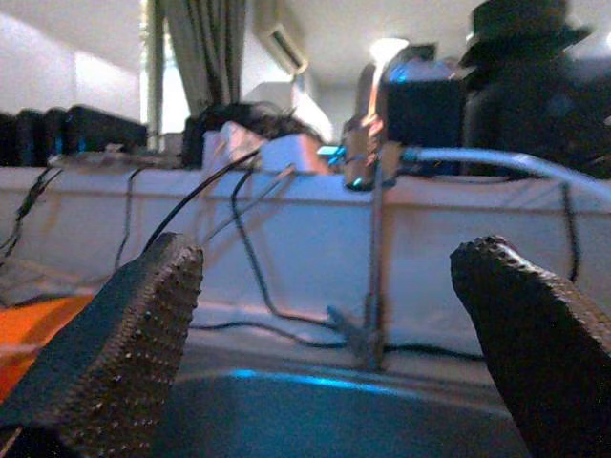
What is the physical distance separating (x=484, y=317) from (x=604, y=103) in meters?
0.50

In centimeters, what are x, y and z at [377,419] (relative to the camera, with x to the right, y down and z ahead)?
(7.7, 20.3, 39.7)

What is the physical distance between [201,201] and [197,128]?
134 mm

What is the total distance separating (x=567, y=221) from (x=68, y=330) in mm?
472

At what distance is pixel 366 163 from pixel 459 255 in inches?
6.20

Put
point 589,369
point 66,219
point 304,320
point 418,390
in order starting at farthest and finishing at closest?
point 66,219
point 304,320
point 418,390
point 589,369

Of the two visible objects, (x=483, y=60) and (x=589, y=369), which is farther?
(x=483, y=60)

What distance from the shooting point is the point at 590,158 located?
0.44 meters

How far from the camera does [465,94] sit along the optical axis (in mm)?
537

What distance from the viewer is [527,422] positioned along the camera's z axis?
0.07 m

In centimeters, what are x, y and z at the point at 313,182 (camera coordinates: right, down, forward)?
(1.2, -4.9, 46.4)

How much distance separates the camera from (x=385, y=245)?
1.509ft

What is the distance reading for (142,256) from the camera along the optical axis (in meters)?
0.08

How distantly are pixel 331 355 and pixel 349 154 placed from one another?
0.30 m

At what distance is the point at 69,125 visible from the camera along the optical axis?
631mm

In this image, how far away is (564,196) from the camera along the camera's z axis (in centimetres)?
40.0

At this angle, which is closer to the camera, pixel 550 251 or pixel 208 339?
pixel 550 251

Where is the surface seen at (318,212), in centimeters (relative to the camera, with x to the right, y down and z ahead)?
(1.8, -1.4, 47.4)

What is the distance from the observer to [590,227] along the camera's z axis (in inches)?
15.91

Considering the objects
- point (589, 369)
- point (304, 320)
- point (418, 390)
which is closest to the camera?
point (589, 369)

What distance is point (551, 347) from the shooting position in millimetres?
68

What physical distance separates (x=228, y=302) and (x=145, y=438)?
18.69 inches

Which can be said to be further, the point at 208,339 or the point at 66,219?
the point at 66,219
